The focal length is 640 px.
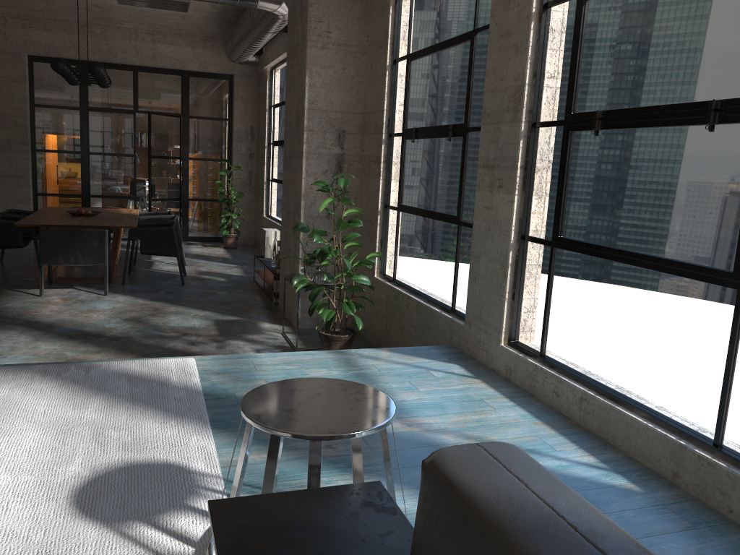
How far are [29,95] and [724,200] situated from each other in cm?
1141

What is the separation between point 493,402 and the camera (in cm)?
329

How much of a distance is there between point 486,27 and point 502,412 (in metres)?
2.40

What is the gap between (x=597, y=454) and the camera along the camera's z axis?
2750 millimetres

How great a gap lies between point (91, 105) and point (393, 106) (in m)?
7.77

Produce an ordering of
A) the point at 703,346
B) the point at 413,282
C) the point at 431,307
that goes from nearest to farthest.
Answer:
1. the point at 703,346
2. the point at 431,307
3. the point at 413,282

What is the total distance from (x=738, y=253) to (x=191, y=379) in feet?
8.43

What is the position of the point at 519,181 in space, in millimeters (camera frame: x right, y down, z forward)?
(844, -539, 3606)

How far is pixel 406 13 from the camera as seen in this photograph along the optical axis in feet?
17.3

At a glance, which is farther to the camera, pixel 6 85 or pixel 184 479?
pixel 6 85

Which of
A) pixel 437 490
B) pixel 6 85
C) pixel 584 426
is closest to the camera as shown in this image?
pixel 437 490

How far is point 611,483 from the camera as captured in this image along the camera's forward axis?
8.19 ft

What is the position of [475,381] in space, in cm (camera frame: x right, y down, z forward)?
(59, 59, 360)

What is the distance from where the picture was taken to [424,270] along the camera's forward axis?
4.96m

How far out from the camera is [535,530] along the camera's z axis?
877 mm

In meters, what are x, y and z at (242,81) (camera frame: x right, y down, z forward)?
(-2.34, -3.60, 11.75)

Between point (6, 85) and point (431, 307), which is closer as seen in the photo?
point (431, 307)

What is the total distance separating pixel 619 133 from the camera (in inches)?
114

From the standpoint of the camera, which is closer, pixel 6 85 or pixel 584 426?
pixel 584 426

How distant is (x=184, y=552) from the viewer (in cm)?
191

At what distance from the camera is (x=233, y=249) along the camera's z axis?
11442 mm

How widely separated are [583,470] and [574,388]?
1.95 feet

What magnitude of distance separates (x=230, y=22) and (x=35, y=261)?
487 centimetres
